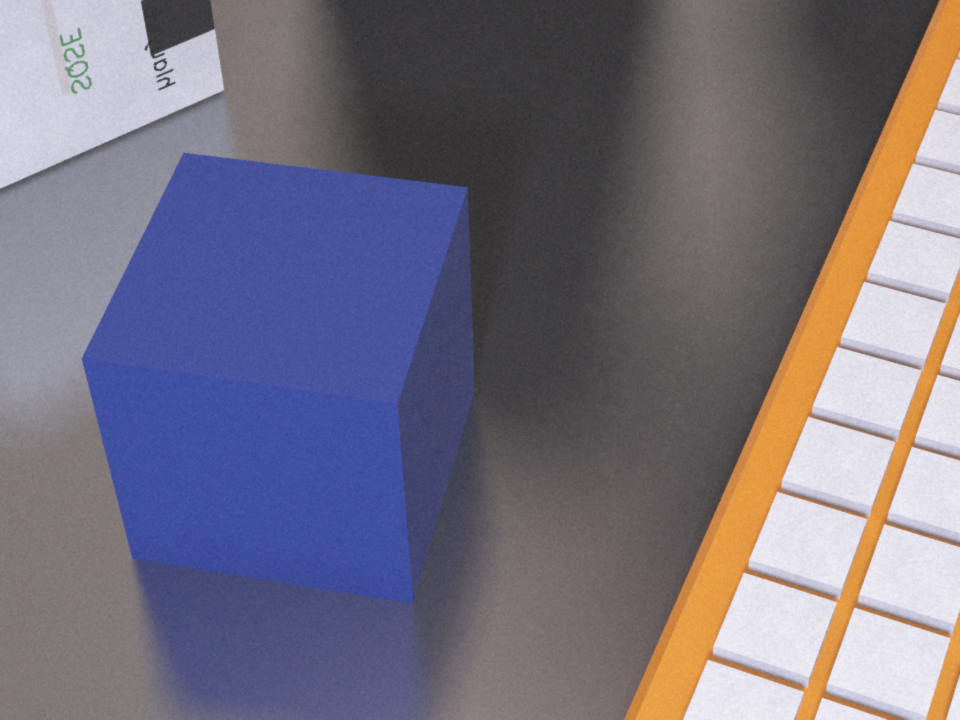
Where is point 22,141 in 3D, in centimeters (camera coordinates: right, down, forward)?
(-10.0, -4.8, 40.6)

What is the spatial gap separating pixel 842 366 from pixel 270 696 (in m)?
0.12

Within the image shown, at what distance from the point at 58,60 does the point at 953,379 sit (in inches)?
7.80

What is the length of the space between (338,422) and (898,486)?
0.10 m

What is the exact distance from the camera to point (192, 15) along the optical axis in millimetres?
414

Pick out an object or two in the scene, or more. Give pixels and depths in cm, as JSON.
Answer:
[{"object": "block", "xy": [289, 374], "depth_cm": 29.8}]

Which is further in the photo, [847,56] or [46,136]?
[847,56]

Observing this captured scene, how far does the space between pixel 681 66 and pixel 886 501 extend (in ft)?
0.48

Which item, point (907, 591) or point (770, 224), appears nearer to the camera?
point (907, 591)

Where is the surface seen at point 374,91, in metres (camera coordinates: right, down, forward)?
(-0.024, -0.062, 0.432)

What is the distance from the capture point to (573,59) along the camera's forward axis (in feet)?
1.44

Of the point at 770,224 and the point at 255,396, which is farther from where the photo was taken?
the point at 770,224

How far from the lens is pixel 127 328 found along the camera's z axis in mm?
306

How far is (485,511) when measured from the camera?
345 millimetres

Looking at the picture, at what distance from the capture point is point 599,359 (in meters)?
0.37

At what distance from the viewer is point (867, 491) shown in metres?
0.32

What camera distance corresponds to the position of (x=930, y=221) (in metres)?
0.37

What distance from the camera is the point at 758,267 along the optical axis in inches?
15.30
